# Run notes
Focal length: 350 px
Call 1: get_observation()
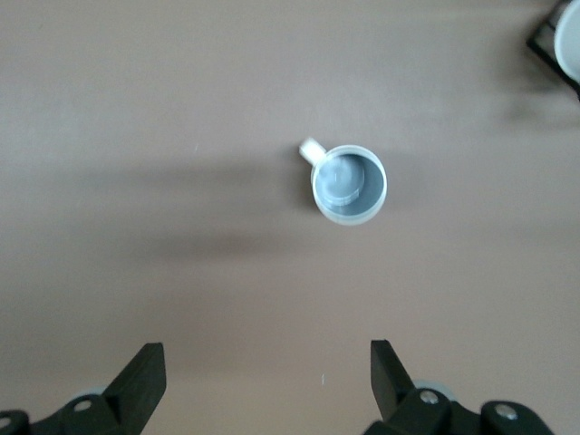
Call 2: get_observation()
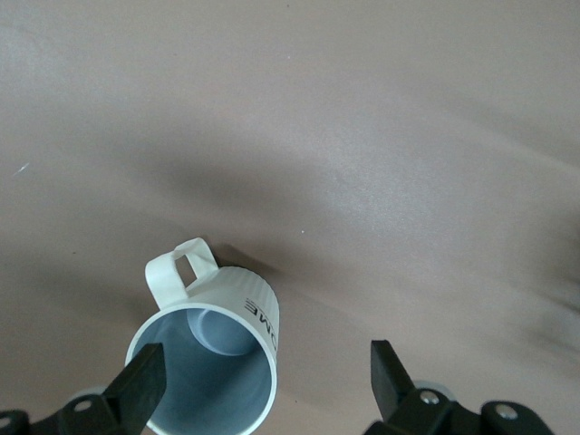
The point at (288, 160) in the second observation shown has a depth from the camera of 26.6 centimeters.
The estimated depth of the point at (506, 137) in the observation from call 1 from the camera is 46.5 centimeters.
